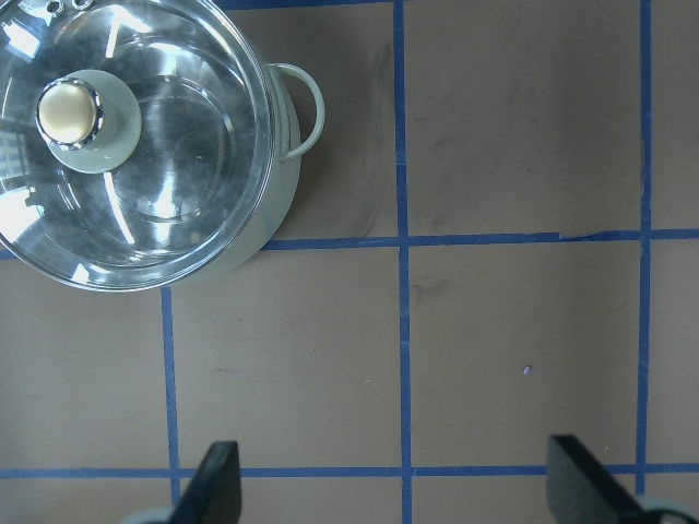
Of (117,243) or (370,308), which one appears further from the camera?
(370,308)

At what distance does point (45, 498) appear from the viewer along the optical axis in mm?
542

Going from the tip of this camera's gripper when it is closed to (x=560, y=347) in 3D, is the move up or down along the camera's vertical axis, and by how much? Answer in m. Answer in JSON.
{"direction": "down", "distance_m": 0.029}

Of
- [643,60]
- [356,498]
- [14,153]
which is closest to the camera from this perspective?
[14,153]

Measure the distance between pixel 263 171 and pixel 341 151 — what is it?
14.1cm

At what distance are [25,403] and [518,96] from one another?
0.597 m

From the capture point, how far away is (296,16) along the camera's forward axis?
0.489 meters

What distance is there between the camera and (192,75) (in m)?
0.402

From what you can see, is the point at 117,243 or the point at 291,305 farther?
the point at 291,305

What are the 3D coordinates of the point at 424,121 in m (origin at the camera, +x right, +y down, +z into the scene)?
(0.066, -0.133, 0.491)

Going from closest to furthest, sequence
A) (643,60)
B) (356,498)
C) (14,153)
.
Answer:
(14,153) → (643,60) → (356,498)

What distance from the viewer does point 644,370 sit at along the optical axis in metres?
0.500

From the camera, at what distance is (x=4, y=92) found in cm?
39.0

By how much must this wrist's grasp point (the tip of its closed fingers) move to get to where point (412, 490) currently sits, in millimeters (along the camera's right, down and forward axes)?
(47, 180, 361)

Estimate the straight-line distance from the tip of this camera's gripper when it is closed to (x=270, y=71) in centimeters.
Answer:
30.5

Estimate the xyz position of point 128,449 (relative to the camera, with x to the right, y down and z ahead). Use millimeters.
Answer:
(-241, 202, 533)

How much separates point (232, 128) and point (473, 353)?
12.28 inches

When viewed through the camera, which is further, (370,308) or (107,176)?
(370,308)

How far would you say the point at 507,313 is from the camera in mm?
502

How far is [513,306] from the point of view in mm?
501

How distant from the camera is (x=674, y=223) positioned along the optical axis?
19.16 inches

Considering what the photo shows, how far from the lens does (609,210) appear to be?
48.9 centimetres

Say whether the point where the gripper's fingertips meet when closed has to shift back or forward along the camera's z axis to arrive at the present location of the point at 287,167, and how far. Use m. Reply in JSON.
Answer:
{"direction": "forward", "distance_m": 0.251}

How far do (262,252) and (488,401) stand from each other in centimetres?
27.3

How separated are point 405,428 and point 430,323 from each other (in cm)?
11.2

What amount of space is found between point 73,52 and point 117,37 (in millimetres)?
39

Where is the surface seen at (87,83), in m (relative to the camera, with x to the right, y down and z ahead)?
(-0.170, -0.111, 0.319)
